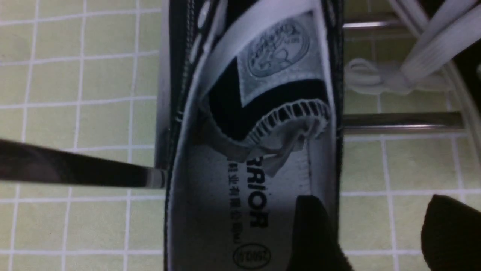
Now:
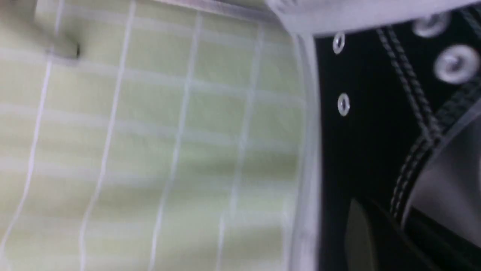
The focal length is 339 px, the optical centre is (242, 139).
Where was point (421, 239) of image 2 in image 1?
on the gripper
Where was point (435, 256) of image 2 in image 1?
on the gripper
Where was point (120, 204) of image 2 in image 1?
out of view
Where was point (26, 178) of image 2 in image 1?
out of view
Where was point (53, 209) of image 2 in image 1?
out of view
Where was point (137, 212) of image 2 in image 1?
out of view
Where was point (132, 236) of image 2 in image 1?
out of view
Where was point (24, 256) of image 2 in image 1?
out of view
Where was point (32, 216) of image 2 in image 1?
out of view
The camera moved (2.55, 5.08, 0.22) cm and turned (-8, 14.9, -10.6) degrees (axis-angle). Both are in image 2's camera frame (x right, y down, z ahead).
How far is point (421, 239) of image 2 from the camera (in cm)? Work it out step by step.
Match in image 1: it moves with the camera, so can't triangulate
Estimated depth ≈ 9.2 cm
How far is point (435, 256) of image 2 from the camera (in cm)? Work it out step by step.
Match in image 1: it moves with the camera, so can't triangulate
Estimated depth ≈ 8.6 cm
